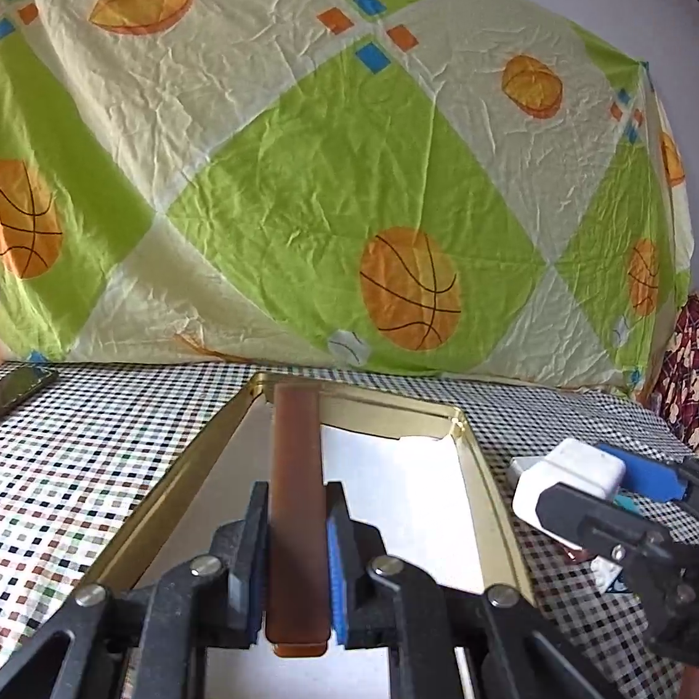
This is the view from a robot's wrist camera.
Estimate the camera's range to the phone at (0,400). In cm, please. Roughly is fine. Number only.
32

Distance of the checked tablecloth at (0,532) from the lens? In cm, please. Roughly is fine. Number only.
18

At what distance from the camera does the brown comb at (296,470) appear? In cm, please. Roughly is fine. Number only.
11

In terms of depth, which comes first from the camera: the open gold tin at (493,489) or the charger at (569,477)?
charger

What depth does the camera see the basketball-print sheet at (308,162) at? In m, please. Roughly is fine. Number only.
0.37

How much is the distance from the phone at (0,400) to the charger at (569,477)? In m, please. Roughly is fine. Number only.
0.48

